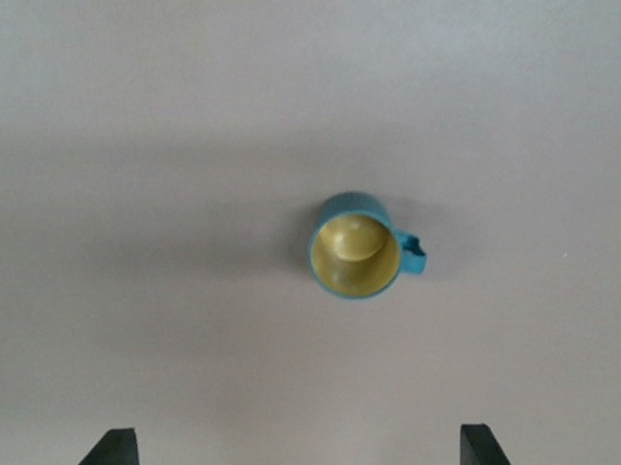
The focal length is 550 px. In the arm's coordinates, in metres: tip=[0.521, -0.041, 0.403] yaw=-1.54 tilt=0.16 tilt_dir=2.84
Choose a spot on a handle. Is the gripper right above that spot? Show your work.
Handle: pixel (412, 255)
Where the gripper would land: (341, 190)
Offset right in the picture ~ 0.066 m
Offset up in the picture ~ -0.046 m
Picture right, in the arm's axes = (cos(yaw), sin(yaw)) = (cos(-1.54), sin(-1.54)) = (0.031, -1.000)
Picture up, in the arm's axes = (-sin(yaw), cos(yaw)) = (1.000, 0.031)
Move = offset right * picture right + offset up * picture up = 0.066 * (0.031, -1.000) + (-0.046) * (1.000, 0.031) = (-0.044, -0.067) m
New position = tip + move = (0.521, -0.041) + (-0.044, -0.067) = (0.477, -0.108) m
Length of the move = sqrt((-0.044)**2 + (-0.067)**2) = 0.080 m
Lined up (within 0.02 m)? 0.080 >= 0.02, so no
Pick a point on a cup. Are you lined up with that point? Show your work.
Cup: pixel (358, 255)
Where the gripper would land: (341, 190)
Offset right in the picture ~ 0.017 m
Offset up in the picture ~ -0.069 m
Picture right, in the arm's axes = (cos(yaw), sin(yaw)) = (cos(-1.54), sin(-1.54)) = (0.031, -1.000)
Picture up, in the arm's axes = (-sin(yaw), cos(yaw)) = (1.000, 0.031)
Move = offset right * picture right + offset up * picture up = 0.017 * (0.031, -1.000) + (-0.069) * (1.000, 0.031) = (-0.068, -0.019) m
New position = tip + move = (0.521, -0.041) + (-0.068, -0.019) = (0.453, -0.060) m
Length of the move = sqrt((-0.068)**2 + (-0.019)**2) = 0.071 m
Lined up (within 0.02 m)? 0.071 >= 0.02, so no
